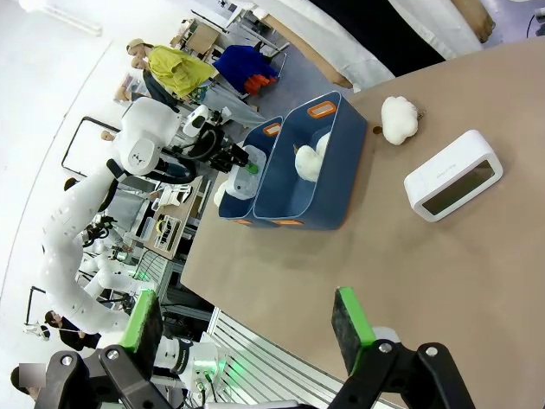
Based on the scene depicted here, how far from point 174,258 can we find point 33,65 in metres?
4.287

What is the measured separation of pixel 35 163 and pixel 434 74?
194.29 inches

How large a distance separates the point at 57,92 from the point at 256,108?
10.427ft

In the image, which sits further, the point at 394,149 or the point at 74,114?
the point at 74,114

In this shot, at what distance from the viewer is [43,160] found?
3717 mm

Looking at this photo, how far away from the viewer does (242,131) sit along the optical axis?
4.016 meters

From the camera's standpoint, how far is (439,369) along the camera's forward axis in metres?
0.078

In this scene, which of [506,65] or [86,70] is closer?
[506,65]

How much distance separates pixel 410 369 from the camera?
0.285ft

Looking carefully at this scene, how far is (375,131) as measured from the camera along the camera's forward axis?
594 mm

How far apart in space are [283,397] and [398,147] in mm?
650

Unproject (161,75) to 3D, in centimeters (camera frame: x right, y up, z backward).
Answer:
(-109.0, 127.0, -276.2)

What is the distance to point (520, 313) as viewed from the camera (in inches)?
10.30

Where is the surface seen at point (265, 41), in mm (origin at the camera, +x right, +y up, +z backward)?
(-104, 2337, -4075)

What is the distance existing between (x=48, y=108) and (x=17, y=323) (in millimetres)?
3269

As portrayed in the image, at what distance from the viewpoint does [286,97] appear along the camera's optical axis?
3.413 metres

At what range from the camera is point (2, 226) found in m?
3.241

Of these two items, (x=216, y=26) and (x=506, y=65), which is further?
(x=216, y=26)

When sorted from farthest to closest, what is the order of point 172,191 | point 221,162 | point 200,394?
1. point 172,191
2. point 200,394
3. point 221,162

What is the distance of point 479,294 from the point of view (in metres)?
0.317

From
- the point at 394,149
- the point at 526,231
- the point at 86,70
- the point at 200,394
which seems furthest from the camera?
the point at 86,70

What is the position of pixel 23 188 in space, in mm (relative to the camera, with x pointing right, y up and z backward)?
(-3596, 240, -3501)

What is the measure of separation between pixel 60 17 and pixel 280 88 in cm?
384.5
